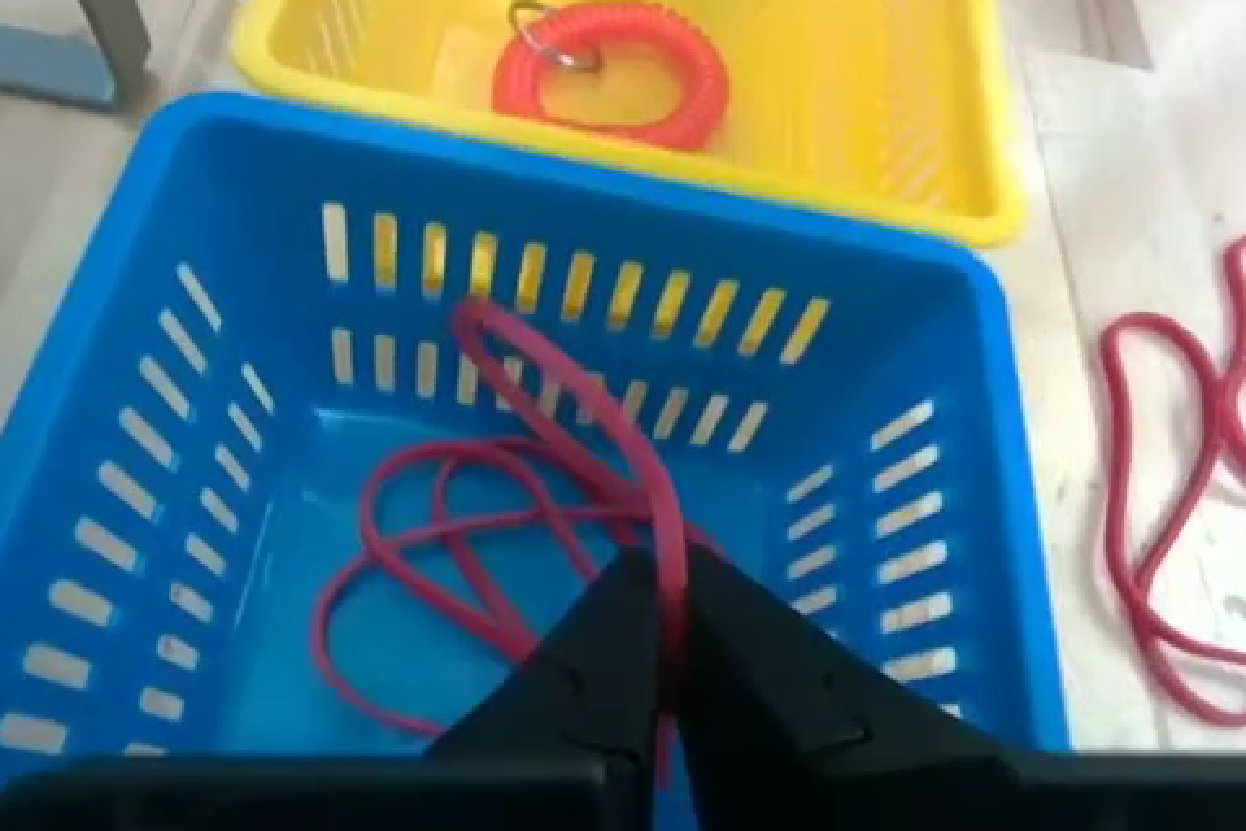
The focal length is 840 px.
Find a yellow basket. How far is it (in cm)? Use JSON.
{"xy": [837, 11], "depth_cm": 20.8}
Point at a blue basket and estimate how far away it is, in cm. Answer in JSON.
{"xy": [250, 362], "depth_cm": 12.6}
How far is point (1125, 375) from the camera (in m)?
0.19
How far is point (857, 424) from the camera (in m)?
0.13
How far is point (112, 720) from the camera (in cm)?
10.1
